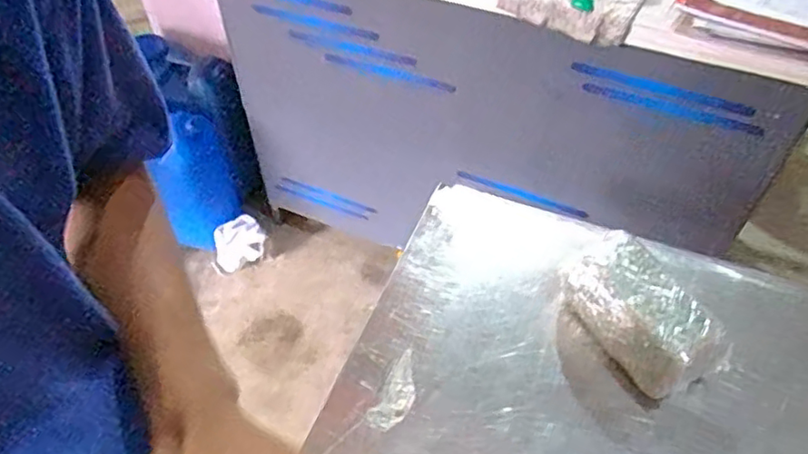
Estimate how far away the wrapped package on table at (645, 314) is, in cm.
65.1
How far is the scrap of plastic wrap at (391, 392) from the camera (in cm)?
64.0
